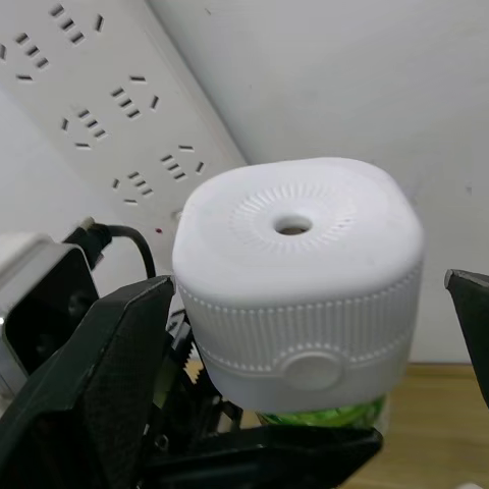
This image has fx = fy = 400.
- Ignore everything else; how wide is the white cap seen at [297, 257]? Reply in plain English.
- roughly 4.8 centimeters
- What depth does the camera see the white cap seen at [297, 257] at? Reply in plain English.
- 8.0 centimeters.
